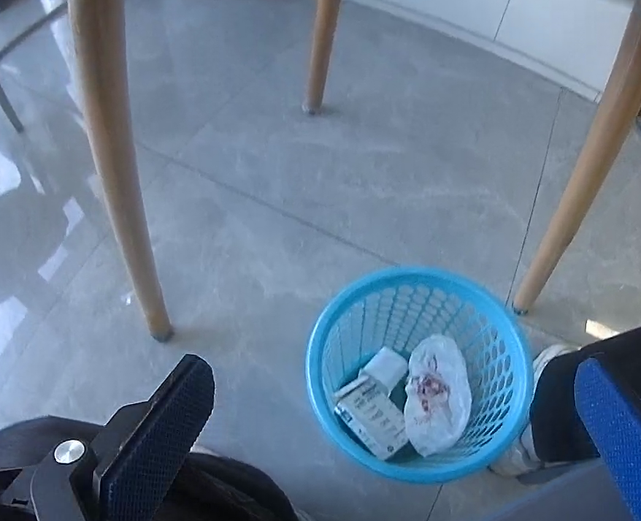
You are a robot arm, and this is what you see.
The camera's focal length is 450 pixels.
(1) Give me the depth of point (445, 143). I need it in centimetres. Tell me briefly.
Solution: From the lens, point (445, 143) is about 102.8 centimeters away.
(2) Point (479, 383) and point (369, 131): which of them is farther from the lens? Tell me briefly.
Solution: Between point (369, 131) and point (479, 383), the one that lies farther from the camera is point (369, 131).
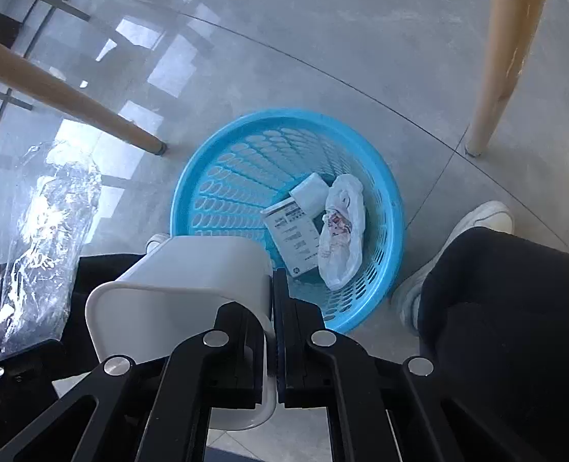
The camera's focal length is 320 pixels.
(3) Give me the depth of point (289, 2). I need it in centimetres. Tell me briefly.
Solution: From the lens, point (289, 2) is about 58.8 centimeters away.
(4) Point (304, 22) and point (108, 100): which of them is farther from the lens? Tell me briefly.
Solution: Between point (108, 100) and point (304, 22), the one that lies farther from the camera is point (108, 100).
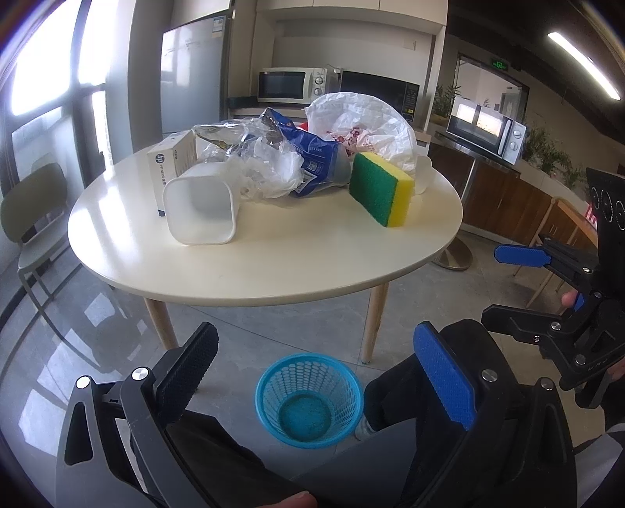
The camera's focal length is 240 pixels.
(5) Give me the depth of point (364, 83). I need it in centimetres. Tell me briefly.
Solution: From the lens, point (364, 83) is about 105.3 centimeters away.
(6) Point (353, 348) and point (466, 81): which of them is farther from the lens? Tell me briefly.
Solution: Between point (466, 81) and point (353, 348), the one that lies farther from the camera is point (466, 81).
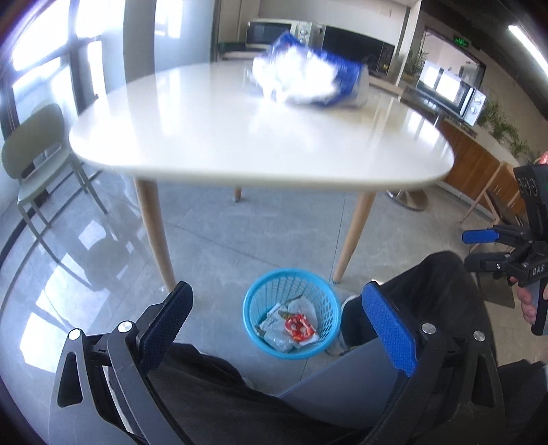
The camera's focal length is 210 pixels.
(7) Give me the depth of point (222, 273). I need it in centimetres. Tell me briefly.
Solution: From the lens, point (222, 273) is about 84.9 centimeters away.
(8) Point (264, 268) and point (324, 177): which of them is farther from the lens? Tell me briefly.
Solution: Between point (324, 177) and point (264, 268), the one that lies farther from the camera is point (264, 268).
